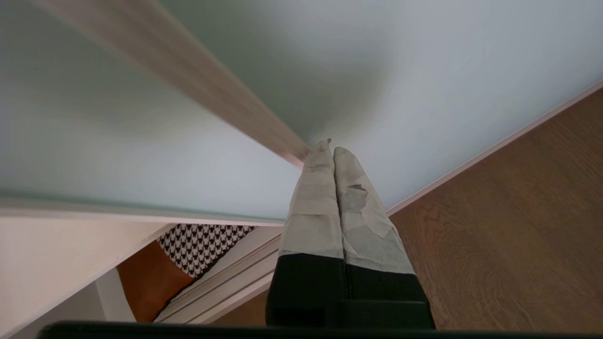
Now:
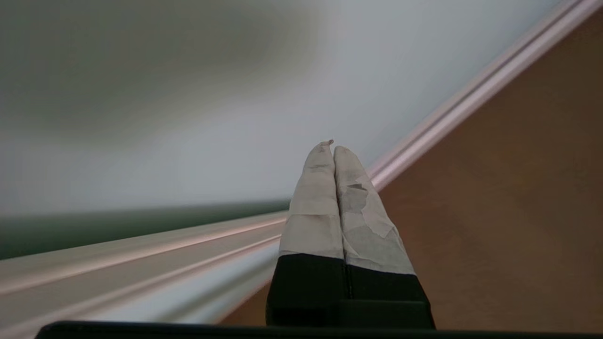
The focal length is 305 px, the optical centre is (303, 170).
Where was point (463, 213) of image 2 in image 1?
[489, 237]
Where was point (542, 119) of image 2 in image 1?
[575, 159]
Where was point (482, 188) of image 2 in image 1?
[510, 216]
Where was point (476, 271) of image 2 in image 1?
[495, 296]
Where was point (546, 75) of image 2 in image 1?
[583, 119]
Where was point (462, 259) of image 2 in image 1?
[483, 282]
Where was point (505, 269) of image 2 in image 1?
[525, 298]
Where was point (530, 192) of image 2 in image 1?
[557, 227]
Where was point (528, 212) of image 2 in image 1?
[554, 246]
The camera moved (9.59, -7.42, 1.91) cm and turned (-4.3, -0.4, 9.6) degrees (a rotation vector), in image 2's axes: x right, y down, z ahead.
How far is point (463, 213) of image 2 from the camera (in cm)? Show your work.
In image 1: (489, 237)
Lens distortion: small
Corrected for the turn = (489, 237) rotated by (4.3, 0.4, -9.6) degrees = (497, 182)
Disparity in x = 497 - 463 = 34 px
Pixels from centre = 497 - 303 = 194 px
Depth = (focal length × move right - pixels from centre × move ahead) / disparity = (305 × 9.59 - 194 × 1.91) / 34 = (2924.95 - 370.54) / 34 = 2554.41 / 34 = 75.1 cm
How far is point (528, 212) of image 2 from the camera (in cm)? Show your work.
In image 1: (554, 246)
Lens distortion: small
Corrected for the turn = (554, 246) rotated by (4.3, 0.4, -9.6) degrees = (562, 180)
Disparity in x = 562 - 528 = 34 px
Pixels from centre = 562 - 303 = 259 px
Depth = (focal length × move right - pixels from centre × move ahead) / disparity = (305 × 9.59 - 259 × 1.91) / 34 = (2924.95 - 494.69) / 34 = 2430.26 / 34 = 71.5 cm
